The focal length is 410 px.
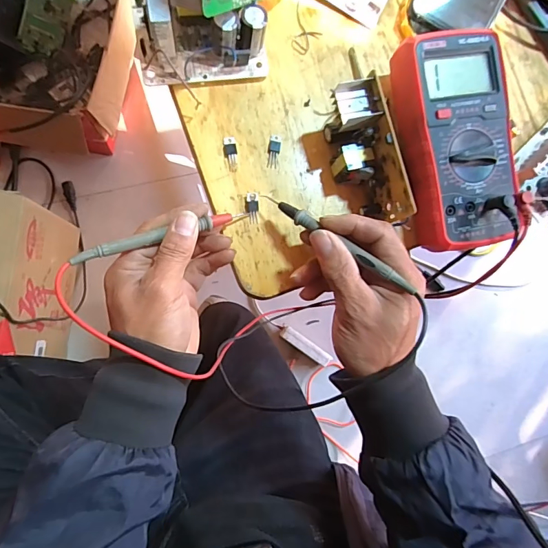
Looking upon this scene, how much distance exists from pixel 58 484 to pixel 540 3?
0.579 meters

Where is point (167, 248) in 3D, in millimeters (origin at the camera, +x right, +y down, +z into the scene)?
(-79, -19, 307)

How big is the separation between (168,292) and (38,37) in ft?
2.650

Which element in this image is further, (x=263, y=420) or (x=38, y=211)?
(x=38, y=211)

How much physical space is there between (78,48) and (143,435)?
821 mm

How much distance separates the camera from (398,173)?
1.057 feet

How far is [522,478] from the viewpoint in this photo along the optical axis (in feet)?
3.109

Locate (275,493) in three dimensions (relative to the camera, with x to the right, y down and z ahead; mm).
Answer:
(1, 264, 494)

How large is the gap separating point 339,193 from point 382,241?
88 mm

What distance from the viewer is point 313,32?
37.9 centimetres

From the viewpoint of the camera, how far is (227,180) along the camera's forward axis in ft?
1.184

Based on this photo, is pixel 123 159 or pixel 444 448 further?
pixel 123 159

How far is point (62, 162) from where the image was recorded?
877 millimetres

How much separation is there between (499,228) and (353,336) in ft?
0.544

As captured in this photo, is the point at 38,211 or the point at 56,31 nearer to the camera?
the point at 38,211

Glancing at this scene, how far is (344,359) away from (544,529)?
99.2 centimetres

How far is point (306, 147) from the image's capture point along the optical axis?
37.3 cm

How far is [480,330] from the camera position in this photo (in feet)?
3.202

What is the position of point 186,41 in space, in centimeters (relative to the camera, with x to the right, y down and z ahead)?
(-7.5, -20.1, 35.5)

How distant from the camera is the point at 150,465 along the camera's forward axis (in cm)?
27.7

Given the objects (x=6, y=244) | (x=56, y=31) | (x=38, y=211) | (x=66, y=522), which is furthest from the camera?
(x=56, y=31)

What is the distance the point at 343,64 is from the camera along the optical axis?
1.264ft

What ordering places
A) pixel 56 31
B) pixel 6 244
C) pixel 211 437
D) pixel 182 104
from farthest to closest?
pixel 56 31
pixel 6 244
pixel 211 437
pixel 182 104
